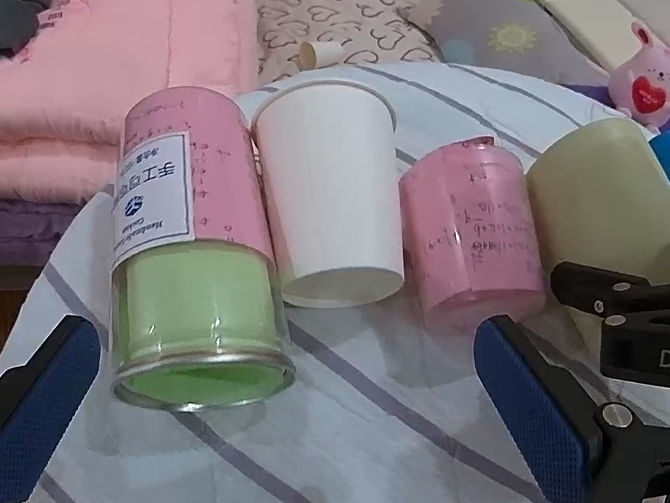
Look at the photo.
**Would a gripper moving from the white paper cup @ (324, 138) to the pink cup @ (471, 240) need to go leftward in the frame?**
no

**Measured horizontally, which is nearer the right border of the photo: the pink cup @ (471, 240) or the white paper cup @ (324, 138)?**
the pink cup

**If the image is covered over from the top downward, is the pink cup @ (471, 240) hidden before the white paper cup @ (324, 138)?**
no

